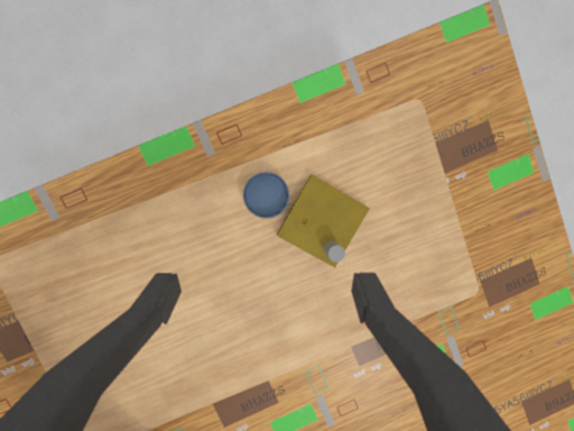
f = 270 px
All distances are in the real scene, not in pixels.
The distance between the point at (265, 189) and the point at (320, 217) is 76 mm.
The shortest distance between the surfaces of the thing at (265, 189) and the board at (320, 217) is 8 mm.
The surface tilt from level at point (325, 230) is 0°.
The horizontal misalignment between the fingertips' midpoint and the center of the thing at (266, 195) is 38 mm.
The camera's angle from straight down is 7°.
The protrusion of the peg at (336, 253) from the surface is 26 mm.
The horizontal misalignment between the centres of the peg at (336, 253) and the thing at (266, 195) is 105 mm.
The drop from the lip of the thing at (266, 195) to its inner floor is 13 mm.
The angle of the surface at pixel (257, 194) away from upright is 90°.
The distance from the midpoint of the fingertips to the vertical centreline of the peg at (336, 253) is 87 mm.
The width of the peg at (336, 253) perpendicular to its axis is 20 mm.
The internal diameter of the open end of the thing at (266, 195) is 51 mm.
